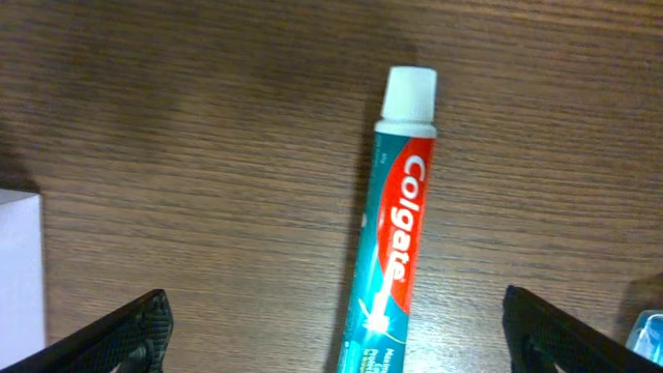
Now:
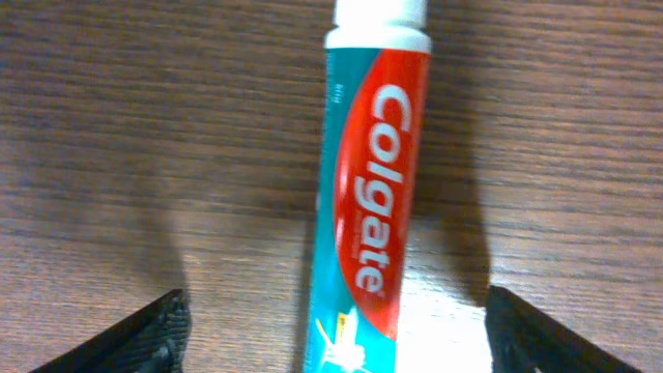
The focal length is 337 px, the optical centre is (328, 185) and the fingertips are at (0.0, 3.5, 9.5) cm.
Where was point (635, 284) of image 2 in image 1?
[564, 282]
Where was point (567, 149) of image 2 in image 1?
[519, 192]
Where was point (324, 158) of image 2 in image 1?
[371, 194]
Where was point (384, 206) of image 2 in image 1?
[408, 224]
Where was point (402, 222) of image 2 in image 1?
[417, 234]
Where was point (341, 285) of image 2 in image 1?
[377, 273]
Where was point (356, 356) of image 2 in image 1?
[383, 324]
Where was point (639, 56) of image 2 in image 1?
[558, 138]
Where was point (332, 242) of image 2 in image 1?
[373, 247]
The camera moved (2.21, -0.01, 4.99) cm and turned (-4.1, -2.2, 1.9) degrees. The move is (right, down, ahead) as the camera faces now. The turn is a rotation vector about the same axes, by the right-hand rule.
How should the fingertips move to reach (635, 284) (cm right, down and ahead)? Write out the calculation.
Match in image 1: (564, 282)
Lens distortion: small
Corrected for the turn = (564, 282) rotated by (4.1, 2.2, -1.9) degrees = (582, 251)
Shift in x = 582 - 635 = -53 px
Pixels from centre = 582 - 328 = 254 px
Depth = (focal length × move right - pixels from centre × move ahead) / shift = (337 × 2.21 - 254 × 4.99) / (-53) = (744.77 - 1267.46) / (-53) = -522.69 / (-53) = 9.9 cm
Right of the camera = (x - centre x) × depth / focal length = (635 - 328) × 9.9 / 337 = 9.0 cm
Down from the camera = (y - centre y) × depth / focal length = (284 - 185) × 9.9 / 337 = 2.9 cm
Offset = (right, down, depth) - fingertips = (9.0, 2.9, 9.9) - (0.0, 3.5, 9.5) = (9.0, -0.6, 0.4) cm
Is that point where the fingertips would close? no
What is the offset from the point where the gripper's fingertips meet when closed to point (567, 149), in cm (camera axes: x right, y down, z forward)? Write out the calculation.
Match in image 1: (519, 192)
Lens distortion: small
Corrected for the turn = (519, 192) rotated by (4.1, 2.2, -1.9) degrees = (537, 161)
Shift in x = 537 - 567 = -30 px
Pixels from centre = 537 - 328 = 209 px
Depth = (focal length × move right - pixels from centre × move ahead) / shift = (337 × 2.21 - 209 × 4.99) / (-30) = (744.77 - 1042.91) / (-30) = -298.14 / (-30) = 9.9 cm
Right of the camera = (x - centre x) × depth / focal length = (567 - 328) × 9.9 / 337 = 7.0 cm
Down from the camera = (y - centre y) × depth / focal length = (149 - 185) × 9.9 / 337 = -1.1 cm
Offset = (right, down, depth) - fingertips = (7.0, -1.1, 9.9) - (0.0, 3.5, 9.5) = (7.0, -4.6, 0.4) cm
Is that point where the fingertips would close? no
